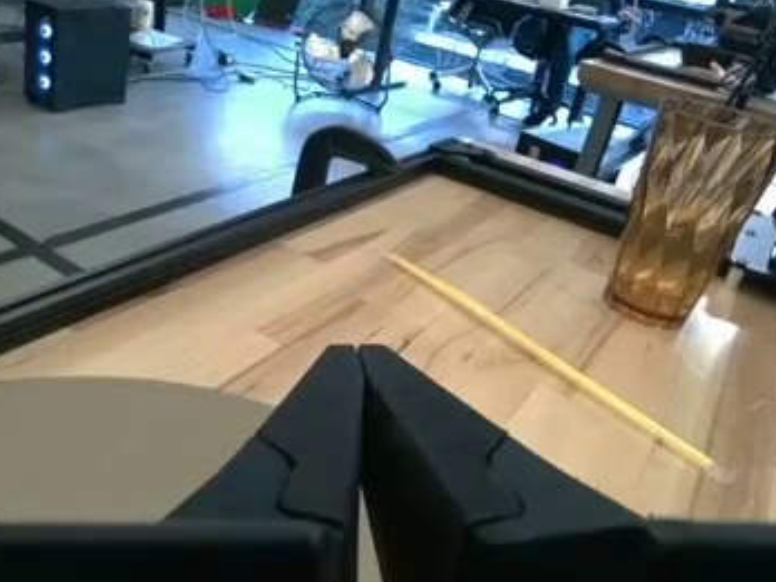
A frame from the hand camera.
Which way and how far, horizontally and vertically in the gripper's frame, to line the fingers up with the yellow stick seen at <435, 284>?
right: 9.4 centimetres, then down: 14.9 centimetres
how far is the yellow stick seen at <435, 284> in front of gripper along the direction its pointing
~40.7 centimetres
